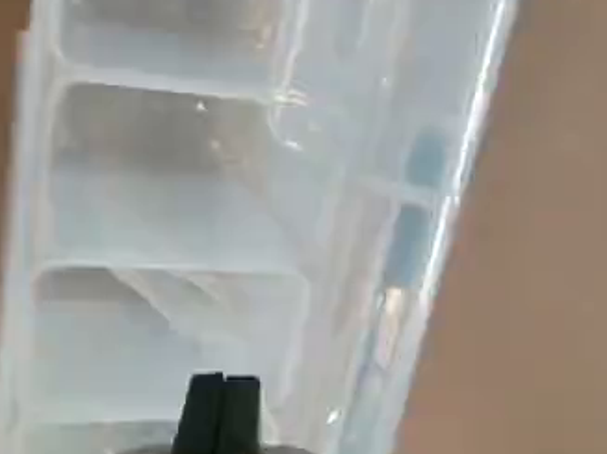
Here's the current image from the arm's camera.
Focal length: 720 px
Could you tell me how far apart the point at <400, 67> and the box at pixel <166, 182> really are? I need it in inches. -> 4.4 inches
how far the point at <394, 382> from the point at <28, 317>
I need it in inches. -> 5.3 inches
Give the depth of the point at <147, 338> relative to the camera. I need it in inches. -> 10.5 inches
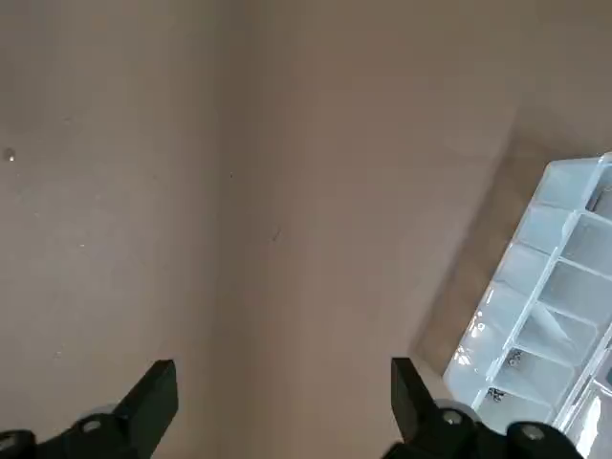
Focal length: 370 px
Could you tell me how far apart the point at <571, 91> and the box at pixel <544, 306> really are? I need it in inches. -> 10.8 inches
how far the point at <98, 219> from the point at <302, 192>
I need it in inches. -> 11.1 inches
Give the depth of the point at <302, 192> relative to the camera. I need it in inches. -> 19.4 inches
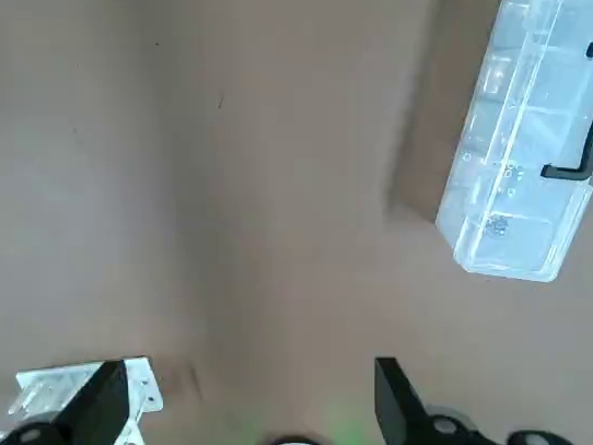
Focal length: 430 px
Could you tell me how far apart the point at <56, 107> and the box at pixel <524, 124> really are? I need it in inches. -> 21.4 inches
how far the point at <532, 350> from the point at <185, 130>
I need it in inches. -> 23.3 inches
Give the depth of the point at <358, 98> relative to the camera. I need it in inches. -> 20.2 inches
